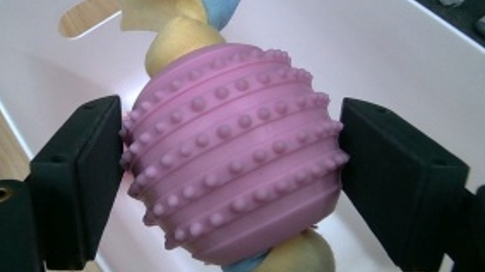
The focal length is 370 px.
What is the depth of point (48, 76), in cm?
24.5
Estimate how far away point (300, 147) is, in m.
0.082
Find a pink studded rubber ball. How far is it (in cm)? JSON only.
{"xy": [233, 158], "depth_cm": 7.8}
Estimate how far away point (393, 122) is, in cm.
8.6
